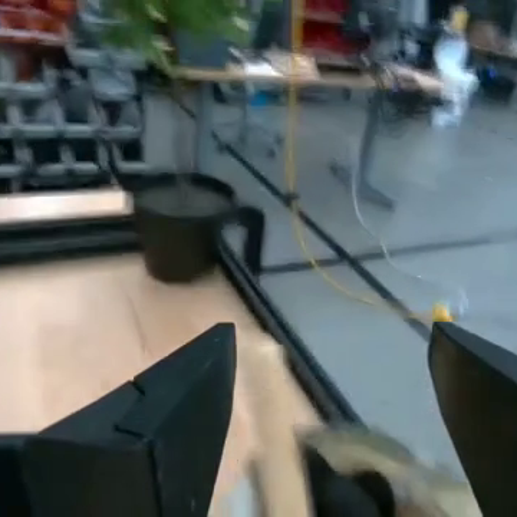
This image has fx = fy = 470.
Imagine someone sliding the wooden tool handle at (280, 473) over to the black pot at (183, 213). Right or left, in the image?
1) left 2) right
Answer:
1) left
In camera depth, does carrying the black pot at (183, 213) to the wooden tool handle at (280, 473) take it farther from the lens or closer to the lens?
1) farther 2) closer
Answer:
2) closer
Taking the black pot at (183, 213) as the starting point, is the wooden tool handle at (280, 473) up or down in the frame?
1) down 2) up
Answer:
1) down
